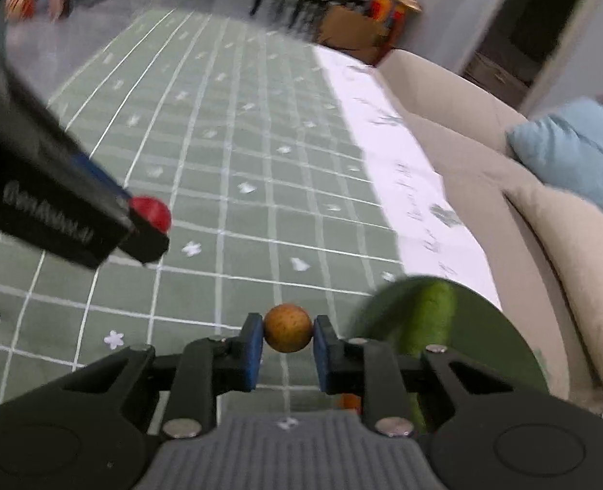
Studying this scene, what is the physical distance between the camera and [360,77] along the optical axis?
0.822 meters

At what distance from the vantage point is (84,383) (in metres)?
0.069

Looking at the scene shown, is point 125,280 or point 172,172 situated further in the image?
point 172,172

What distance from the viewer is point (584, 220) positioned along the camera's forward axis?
51.1cm

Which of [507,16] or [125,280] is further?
[507,16]

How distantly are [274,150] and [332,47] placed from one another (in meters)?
2.290

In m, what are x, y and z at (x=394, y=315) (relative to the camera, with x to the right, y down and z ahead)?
(0.071, 0.054, 0.265)

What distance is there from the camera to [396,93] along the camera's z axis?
906 mm

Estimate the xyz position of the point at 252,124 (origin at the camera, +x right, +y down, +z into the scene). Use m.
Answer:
(-0.066, -0.165, 0.473)

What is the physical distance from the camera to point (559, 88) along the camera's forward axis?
4.012 feet

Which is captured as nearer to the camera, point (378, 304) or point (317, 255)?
point (378, 304)

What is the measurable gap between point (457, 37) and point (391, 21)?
2.038ft

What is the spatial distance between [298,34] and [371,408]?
3020mm

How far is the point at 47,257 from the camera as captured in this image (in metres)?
0.237

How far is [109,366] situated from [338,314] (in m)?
0.249

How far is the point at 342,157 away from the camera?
0.499 m

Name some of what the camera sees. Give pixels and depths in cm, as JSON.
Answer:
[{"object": "small brown fruit", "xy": [287, 328], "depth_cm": 13.8}]

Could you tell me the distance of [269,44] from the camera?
0.758 meters
